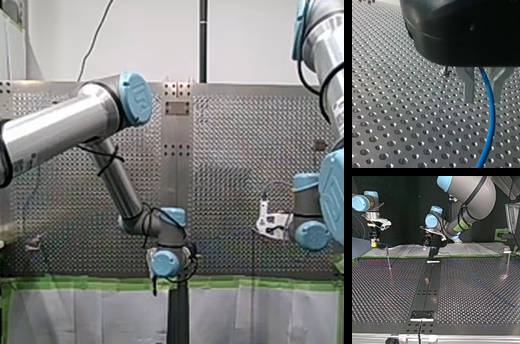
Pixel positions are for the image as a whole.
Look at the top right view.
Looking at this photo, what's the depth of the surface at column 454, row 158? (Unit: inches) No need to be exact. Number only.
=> 10
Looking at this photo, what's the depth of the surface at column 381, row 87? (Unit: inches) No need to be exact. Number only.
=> 15
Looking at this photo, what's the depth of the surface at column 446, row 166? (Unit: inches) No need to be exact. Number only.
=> 10
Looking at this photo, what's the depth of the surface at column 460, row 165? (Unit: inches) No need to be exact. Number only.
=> 10
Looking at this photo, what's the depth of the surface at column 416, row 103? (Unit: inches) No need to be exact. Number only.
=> 14
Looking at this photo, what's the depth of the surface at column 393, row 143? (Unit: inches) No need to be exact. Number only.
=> 11
